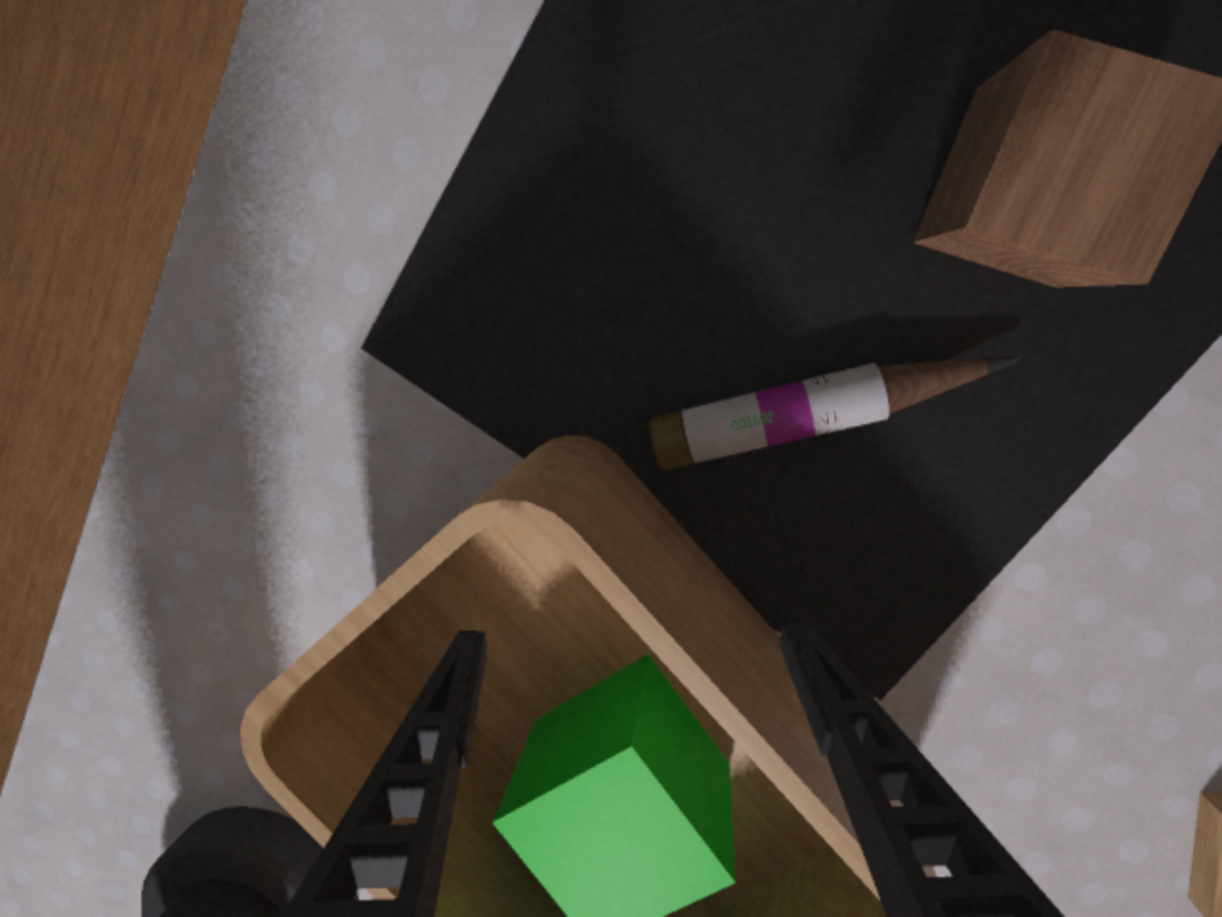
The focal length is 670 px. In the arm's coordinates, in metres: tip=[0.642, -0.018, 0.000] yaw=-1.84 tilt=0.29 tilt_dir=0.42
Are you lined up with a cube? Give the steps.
Cube: at (623, 801)
Going straight down, the gripper lands at: (642, 605)
Offset right in the picture ~ -0.007 m
Offset up in the picture ~ -0.072 m
Picture right, in the arm's axes = (cos(yaw), sin(yaw)) = (cos(-1.84), sin(-1.84)) = (-0.266, -0.964)
Picture up, in the arm's axes = (-sin(yaw), cos(yaw)) = (0.964, -0.266)
Move = offset right * picture right + offset up * picture up = -0.007 * (-0.266, -0.964) + (-0.072) * (0.964, -0.266) = (-0.068, 0.026) m
Target = tip + move = (0.642, -0.018) + (-0.068, 0.026) = (0.574, 0.008) m
Length of the move = sqrt((-0.068)**2 + 0.026**2) = 0.073 m
Lined up (within 0.02 m)? 0.073 >= 0.02, so no
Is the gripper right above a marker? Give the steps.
Marker: at (806, 407)
Going straight down, the gripper lands at: (642, 605)
Offset right in the picture ~ 0.043 m
Offset up in the picture ~ 0.038 m
Picture right, in the arm's axes = (cos(yaw), sin(yaw)) = (cos(-1.84), sin(-1.84)) = (-0.266, -0.964)
Picture up, in the arm's axes = (-sin(yaw), cos(yaw)) = (0.964, -0.266)
Move = offset right * picture right + offset up * picture up = 0.043 * (-0.266, -0.964) + 0.038 * (0.964, -0.266) = (0.025, -0.052) m
Target = tip + move = (0.642, -0.018) + (0.025, -0.052) = (0.667, -0.070) m
Length of the move = sqrt(0.025**2 + (-0.052)**2) = 0.058 m
Lined up (within 0.02 m)? 0.058 >= 0.02, so no
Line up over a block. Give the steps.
Block: at (1075, 165)
Going straight down, the gripper lands at: (642, 605)
Offset right in the picture ~ 0.095 m
Offset up in the picture ~ 0.099 m
Picture right, in the arm's axes = (cos(yaw), sin(yaw)) = (cos(-1.84), sin(-1.84)) = (-0.266, -0.964)
Picture up, in the arm's axes = (-sin(yaw), cos(yaw)) = (0.964, -0.266)
Move = offset right * picture right + offset up * picture up = 0.095 * (-0.266, -0.964) + 0.099 * (0.964, -0.266) = (0.070, -0.118) m
Target = tip + move = (0.642, -0.018) + (0.070, -0.118) = (0.712, -0.136) m
Length of the move = sqrt(0.070**2 + (-0.118)**2) = 0.137 m
Lined up before moving (within 0.02 m)? 0.137 >= 0.02, so no
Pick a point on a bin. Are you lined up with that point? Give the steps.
Bin: at (554, 665)
Going straight down, the gripper lands at: (642, 605)
Offset right in the picture ~ -0.039 m
Offset up in the picture ~ -0.062 m
Picture right, in the arm's axes = (cos(yaw), sin(yaw)) = (cos(-1.84), sin(-1.84)) = (-0.266, -0.964)
Picture up, in the arm's axes = (-sin(yaw), cos(yaw)) = (0.964, -0.266)
Move = offset right * picture right + offset up * picture up = -0.039 * (-0.266, -0.964) + (-0.062) * (0.964, -0.266) = (-0.049, 0.054) m
Target = tip + move = (0.642, -0.018) + (-0.049, 0.054) = (0.593, 0.036) m
Length of the move = sqrt((-0.049)**2 + 0.054**2) = 0.073 m
Lined up (within 0.02 m)? 0.073 >= 0.02, so no
